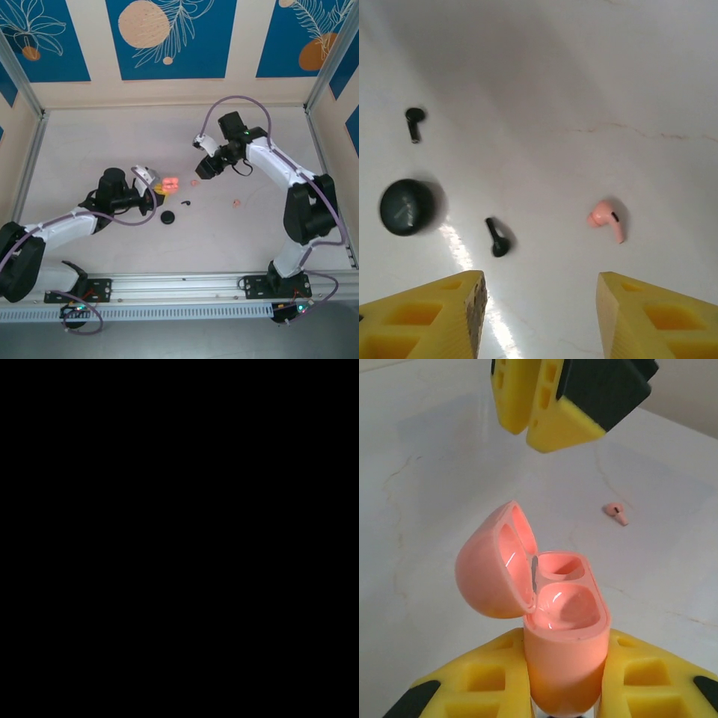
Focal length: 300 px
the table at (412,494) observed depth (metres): 0.325
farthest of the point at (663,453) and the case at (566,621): point at (663,453)
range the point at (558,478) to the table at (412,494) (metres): 0.173
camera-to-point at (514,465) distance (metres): 0.386
